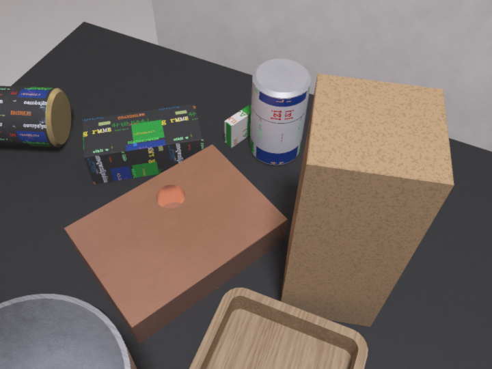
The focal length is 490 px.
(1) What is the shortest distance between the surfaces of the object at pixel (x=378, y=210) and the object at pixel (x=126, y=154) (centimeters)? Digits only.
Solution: 14.5
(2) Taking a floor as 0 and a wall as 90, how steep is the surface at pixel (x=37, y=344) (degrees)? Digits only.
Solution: 89
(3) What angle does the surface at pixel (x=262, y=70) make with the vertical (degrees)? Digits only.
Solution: 90
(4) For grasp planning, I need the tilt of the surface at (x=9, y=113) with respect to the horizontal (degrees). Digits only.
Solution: 39
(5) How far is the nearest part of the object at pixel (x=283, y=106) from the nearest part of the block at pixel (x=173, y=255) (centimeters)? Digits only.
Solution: 5.0
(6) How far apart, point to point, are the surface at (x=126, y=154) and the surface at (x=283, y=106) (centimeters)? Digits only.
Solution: 19.2
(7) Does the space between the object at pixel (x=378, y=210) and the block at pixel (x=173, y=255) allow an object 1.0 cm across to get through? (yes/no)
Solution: no
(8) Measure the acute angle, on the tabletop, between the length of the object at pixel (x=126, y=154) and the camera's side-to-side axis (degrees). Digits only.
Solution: 13
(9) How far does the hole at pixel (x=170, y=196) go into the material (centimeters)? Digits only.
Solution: 3.4
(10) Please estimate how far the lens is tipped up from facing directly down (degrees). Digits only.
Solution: 37
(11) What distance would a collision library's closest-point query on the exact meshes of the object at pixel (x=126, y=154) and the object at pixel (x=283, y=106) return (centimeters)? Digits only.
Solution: 6.2
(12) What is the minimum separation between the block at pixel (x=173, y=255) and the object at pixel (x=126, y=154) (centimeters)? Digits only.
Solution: 0.6
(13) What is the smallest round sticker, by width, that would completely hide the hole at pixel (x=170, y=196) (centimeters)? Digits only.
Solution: 3.2
